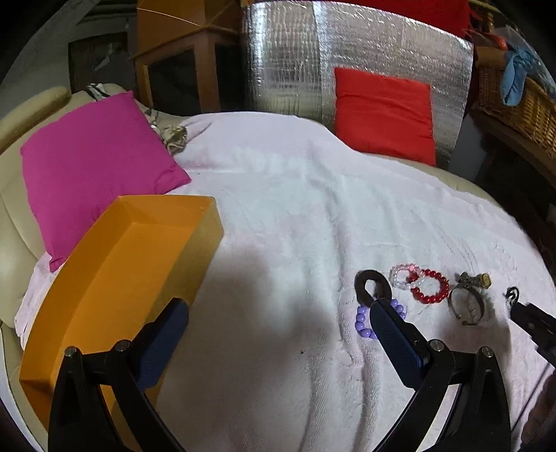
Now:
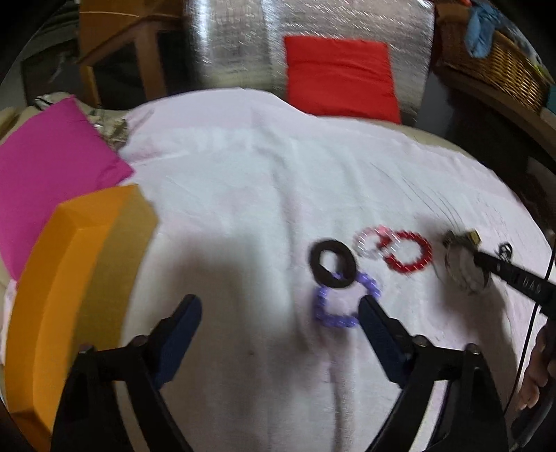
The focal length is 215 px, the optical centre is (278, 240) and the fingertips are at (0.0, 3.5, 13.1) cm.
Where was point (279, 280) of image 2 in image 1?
[330, 297]
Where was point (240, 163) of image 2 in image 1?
[296, 191]
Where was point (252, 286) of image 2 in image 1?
[307, 300]
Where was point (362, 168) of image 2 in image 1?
[400, 210]
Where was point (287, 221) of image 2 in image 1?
[337, 250]
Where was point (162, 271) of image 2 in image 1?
[226, 277]
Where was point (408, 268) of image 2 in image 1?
[429, 299]
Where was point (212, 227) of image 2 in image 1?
[274, 246]
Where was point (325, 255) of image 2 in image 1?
[367, 282]
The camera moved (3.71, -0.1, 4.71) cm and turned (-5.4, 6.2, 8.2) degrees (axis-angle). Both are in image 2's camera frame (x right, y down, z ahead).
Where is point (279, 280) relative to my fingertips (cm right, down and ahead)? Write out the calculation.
Match in image 1: (330, 297)
Lens distortion: too large to triangulate
Estimated depth: about 18.6 cm
Right of the camera = (x - centre x) * depth / focal length = (279 - 278) * 18.6 / 215 = 0.1 cm
Down from the camera = (y - centre y) * depth / focal length = (280 - 240) * 18.6 / 215 = 3.5 cm
Offset = (right, down, depth) - fingertips = (0.1, 3.5, 18.6) - (0.0, 3.5, 13.1) = (0.1, 0.0, 5.5) cm
Between the fingers? no
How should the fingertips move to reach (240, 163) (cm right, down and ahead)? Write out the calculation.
Match in image 1: (296, 191)
Lens distortion: too large to triangulate
Estimated depth: about 32.5 cm
Right of the camera: about -6.1 cm
Down from the camera: about -12.2 cm
Offset = (right, down, depth) - fingertips = (-6.1, -12.2, 32.5) - (0.0, 3.5, 13.1) = (-6.1, -15.7, 19.4) cm
Between the fingers? no
